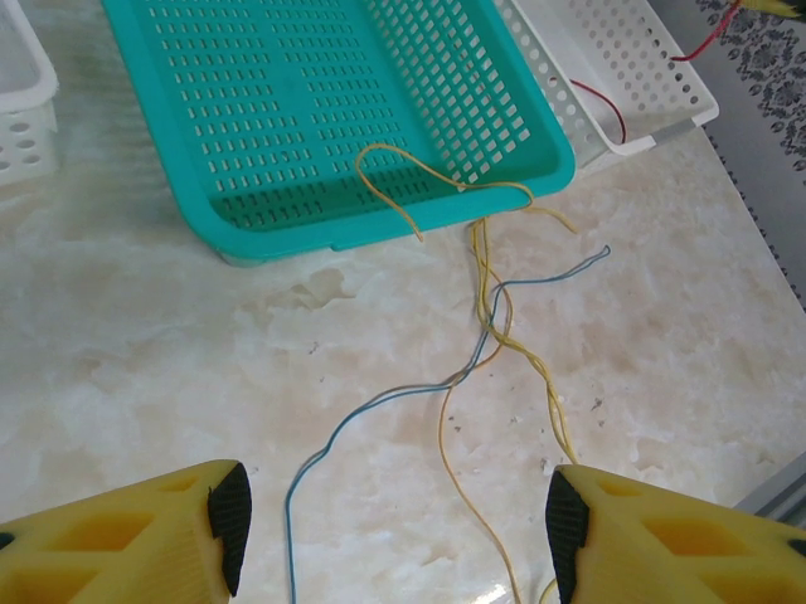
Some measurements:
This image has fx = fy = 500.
(1) Were the photo reflected across its vertical midline, where would the white basket located at (x=23, y=135) end up, right or left?
Solution: Right.
(2) If the white basket located at (x=23, y=135) were pushed a little toward the left edge of the frame, would it get farther from the centre?
Solution: Yes.
